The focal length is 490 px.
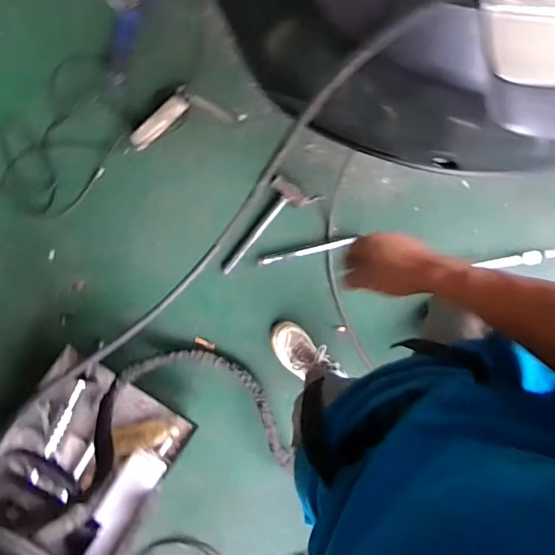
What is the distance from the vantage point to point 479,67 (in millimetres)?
651

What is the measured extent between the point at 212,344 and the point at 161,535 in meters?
0.569

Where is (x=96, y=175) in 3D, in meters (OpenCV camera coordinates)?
(-0.523, -0.294, 1.413)

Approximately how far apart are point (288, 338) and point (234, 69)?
772mm

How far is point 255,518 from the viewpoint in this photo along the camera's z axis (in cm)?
147.1

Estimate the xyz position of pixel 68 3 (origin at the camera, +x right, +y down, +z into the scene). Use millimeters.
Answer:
(-705, -925, 1647)

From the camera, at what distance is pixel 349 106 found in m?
1.156

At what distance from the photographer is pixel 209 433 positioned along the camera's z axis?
56.51 inches

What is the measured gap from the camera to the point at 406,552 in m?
0.280

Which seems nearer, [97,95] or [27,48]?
[97,95]

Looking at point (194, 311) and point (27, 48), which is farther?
point (27, 48)

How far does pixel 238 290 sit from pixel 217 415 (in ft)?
1.226

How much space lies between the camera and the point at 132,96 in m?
1.438

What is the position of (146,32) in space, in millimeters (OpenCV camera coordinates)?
(-374, -698, 1390)

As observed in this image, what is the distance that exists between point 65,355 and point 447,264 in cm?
113.0

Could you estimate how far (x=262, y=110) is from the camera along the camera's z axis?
1.372 m

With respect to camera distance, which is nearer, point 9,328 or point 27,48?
point 9,328

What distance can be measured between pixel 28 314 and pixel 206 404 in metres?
0.596

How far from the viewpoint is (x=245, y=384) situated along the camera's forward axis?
55.45 inches

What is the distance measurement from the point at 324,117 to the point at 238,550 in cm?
125.2

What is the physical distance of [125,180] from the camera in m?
1.416
